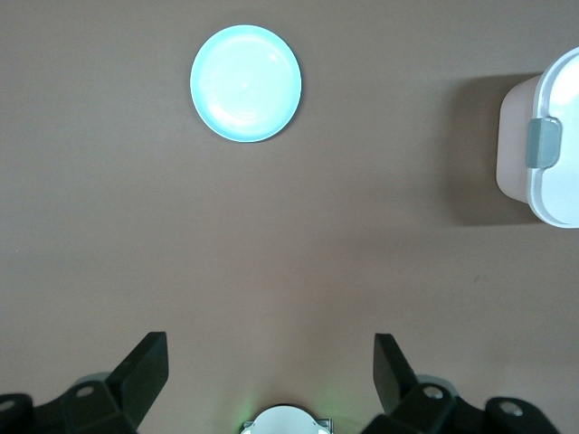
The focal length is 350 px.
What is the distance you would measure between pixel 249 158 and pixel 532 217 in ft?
1.719

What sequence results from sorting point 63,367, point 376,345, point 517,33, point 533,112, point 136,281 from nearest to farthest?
point 376,345, point 533,112, point 517,33, point 136,281, point 63,367

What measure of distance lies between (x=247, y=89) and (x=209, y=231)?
262 mm

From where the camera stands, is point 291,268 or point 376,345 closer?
point 376,345

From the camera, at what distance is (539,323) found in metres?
0.675

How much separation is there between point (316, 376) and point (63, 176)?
618mm

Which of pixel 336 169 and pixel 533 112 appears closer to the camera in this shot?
pixel 533 112

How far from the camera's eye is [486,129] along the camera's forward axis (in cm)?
60.3

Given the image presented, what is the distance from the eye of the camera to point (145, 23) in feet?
1.907

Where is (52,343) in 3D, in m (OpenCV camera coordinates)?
(-0.489, 0.250, 0.710)

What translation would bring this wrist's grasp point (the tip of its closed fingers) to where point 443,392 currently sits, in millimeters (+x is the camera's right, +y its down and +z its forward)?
(55, -11, -60)

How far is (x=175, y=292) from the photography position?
2.230 ft

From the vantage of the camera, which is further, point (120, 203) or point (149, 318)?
point (149, 318)

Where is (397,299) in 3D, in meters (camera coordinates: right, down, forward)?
(0.202, 0.152, 0.672)

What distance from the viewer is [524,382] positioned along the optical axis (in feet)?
2.305

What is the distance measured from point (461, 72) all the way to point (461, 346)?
51.2 centimetres

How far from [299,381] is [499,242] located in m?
0.472

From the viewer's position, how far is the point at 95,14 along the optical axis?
0.580 metres

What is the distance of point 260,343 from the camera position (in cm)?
69.8

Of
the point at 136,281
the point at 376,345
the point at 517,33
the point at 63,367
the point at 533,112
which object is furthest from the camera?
the point at 63,367

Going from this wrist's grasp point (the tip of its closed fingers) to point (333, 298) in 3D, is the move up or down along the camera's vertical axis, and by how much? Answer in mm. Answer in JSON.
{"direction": "down", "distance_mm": 88}

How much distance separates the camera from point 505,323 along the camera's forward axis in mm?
677

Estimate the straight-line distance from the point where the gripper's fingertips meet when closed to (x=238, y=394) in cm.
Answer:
64.3

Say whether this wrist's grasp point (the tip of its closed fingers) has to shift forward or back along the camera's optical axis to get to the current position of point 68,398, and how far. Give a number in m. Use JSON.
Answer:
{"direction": "back", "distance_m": 0.062}

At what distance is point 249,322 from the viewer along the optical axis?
2.260 ft

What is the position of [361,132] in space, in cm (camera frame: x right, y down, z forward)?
(12.0, -15.4, 60.9)

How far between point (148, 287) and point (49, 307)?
21.2 cm
